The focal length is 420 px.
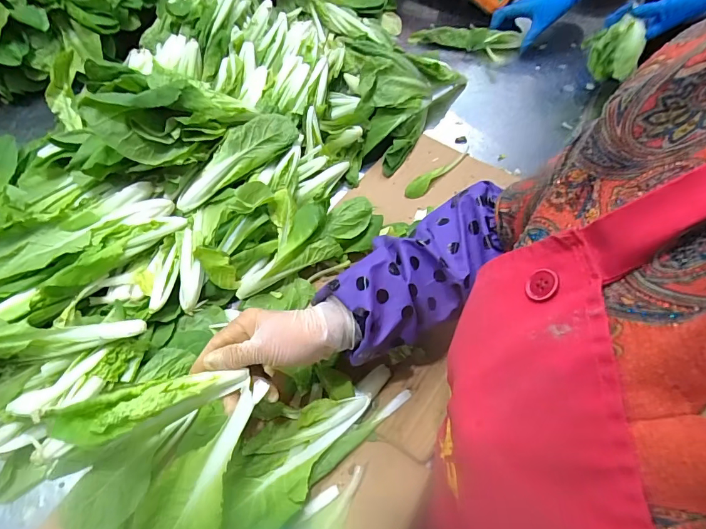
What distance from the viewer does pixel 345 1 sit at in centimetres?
77.3

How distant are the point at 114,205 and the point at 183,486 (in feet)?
1.015

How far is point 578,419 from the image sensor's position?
21.1cm

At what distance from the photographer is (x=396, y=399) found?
44.9cm

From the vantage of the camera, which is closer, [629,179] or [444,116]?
[629,179]

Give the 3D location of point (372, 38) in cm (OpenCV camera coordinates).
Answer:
(3.0, -38.8, 72.1)

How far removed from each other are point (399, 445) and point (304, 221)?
0.262m

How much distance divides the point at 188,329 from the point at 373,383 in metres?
0.216

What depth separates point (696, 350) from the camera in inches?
7.17

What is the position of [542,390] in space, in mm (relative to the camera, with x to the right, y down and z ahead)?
(97, 66, 228)

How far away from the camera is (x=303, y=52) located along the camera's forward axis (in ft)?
2.141

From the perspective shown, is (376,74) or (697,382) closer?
(697,382)

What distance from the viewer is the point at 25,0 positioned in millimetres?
559

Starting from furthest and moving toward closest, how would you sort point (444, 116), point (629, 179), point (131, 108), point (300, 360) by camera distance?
point (444, 116), point (131, 108), point (300, 360), point (629, 179)

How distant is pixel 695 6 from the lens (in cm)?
69.3

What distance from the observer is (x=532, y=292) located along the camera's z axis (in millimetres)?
253

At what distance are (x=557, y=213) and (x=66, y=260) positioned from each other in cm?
43.6

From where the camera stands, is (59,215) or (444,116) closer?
(59,215)

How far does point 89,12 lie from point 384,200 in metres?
0.547

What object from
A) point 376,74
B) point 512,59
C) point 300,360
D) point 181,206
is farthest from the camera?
point 512,59

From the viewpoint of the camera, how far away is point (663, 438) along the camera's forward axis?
0.605 ft

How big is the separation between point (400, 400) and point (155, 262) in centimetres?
30.8

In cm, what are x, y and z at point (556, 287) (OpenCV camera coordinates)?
(11.1, 1.3, 24.5)
